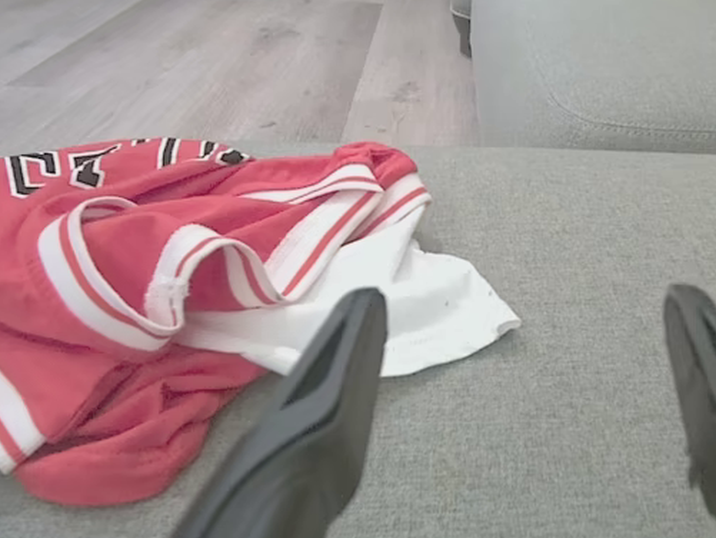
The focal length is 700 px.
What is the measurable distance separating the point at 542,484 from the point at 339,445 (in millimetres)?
165

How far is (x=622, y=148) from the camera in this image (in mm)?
619

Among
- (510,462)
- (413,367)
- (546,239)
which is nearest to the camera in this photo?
(510,462)

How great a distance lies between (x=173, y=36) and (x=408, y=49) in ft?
2.080

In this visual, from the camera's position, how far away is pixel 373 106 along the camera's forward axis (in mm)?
1577

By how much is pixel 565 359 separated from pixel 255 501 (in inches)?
8.57

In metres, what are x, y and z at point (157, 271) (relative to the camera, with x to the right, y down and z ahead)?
(-0.063, 0.001, 0.249)

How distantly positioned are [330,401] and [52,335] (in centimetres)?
20.2

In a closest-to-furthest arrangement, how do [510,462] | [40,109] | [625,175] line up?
[510,462] → [625,175] → [40,109]

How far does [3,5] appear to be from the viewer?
2.310 m

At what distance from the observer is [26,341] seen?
0.270 m

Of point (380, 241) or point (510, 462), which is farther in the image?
point (380, 241)

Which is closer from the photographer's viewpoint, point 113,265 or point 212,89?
point 113,265

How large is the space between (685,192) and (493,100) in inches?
21.86

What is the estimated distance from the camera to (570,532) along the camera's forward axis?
0.211 metres

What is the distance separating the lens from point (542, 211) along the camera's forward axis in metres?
0.374

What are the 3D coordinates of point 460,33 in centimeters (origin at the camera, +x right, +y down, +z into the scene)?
(27.9, -64.5, 188.4)

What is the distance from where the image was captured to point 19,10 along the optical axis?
2.259 meters

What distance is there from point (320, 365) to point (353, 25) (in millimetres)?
2169

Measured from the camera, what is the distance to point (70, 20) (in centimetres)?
216.5

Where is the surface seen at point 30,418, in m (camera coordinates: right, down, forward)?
(-0.103, 0.048, 0.252)

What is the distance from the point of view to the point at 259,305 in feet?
0.887

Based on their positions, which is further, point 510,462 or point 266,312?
point 266,312
